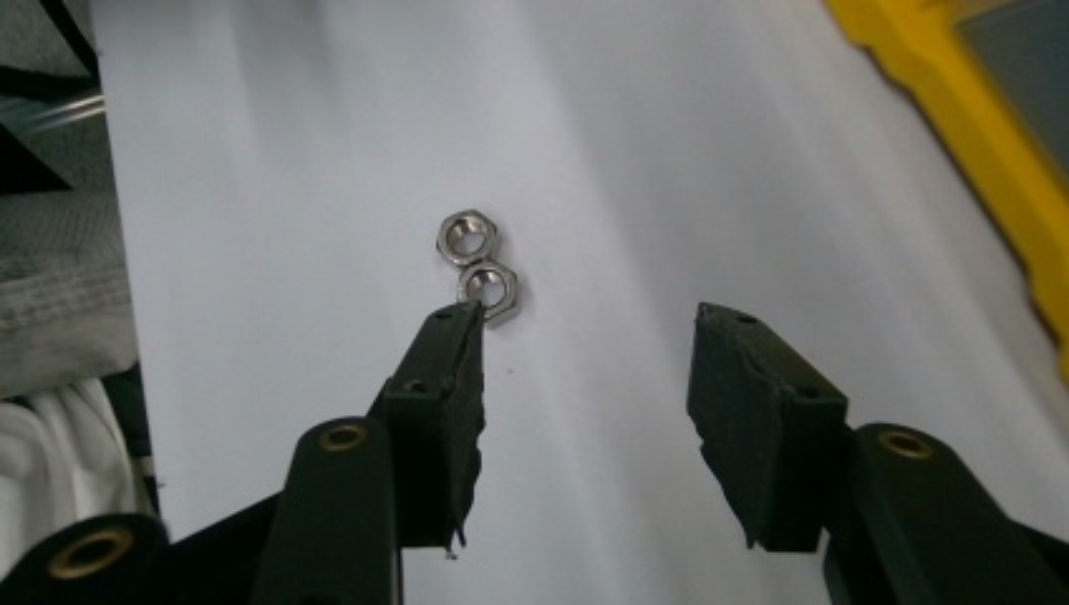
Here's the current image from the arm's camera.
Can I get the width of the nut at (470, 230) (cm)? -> 2.2 centimeters
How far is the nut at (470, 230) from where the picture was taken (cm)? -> 21.0 centimeters
